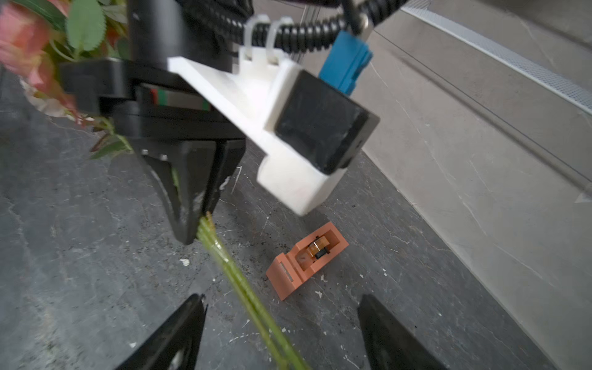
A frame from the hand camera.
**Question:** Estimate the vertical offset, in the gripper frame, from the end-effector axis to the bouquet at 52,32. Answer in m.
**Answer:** Up 0.115m.

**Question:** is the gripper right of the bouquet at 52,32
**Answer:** Yes.

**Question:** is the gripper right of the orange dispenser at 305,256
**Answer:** No.

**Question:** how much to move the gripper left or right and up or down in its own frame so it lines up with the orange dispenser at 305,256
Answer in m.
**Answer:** Right 0.026m, down 0.127m.

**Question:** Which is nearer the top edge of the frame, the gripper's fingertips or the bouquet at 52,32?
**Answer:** The bouquet at 52,32.

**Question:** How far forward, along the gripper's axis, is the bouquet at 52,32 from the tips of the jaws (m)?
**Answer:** Around 0.128m.

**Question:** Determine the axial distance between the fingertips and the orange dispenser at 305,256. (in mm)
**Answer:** Around 159mm.

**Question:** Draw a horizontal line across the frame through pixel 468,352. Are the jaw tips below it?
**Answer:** No.

